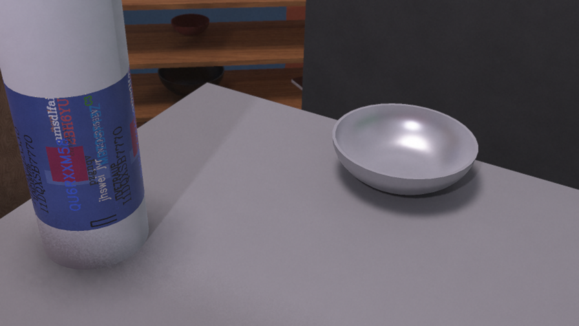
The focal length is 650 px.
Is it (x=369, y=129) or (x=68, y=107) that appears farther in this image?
(x=369, y=129)

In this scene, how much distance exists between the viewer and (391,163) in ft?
2.152

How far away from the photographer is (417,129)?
0.683 metres

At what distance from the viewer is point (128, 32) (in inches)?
65.12

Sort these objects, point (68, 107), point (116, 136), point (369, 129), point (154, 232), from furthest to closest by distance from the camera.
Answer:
1. point (369, 129)
2. point (154, 232)
3. point (116, 136)
4. point (68, 107)

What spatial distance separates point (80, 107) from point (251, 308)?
0.634 ft

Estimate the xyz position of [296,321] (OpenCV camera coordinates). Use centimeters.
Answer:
(0.6, 11.7, 48.3)

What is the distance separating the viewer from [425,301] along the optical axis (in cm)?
50.3

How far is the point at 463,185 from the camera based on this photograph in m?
0.635

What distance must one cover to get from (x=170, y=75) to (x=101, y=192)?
4.132 ft

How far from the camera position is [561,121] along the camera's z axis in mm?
902

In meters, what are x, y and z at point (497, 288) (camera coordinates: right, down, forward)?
(0.165, 0.099, 0.517)

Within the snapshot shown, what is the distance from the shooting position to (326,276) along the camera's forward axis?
20.60 inches

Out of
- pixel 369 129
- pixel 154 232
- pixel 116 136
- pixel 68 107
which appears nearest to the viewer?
pixel 68 107

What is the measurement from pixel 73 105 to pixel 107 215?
0.099 meters

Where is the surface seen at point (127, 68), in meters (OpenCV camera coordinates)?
(-0.118, -0.069, 0.473)

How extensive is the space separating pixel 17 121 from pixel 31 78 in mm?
47

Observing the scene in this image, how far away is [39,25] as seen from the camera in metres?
0.409

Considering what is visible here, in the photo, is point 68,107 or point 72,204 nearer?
point 68,107

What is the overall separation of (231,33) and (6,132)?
947 mm

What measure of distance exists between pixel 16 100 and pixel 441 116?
0.409m

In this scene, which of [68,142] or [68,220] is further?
[68,220]

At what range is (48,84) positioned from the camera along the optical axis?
43.2 centimetres
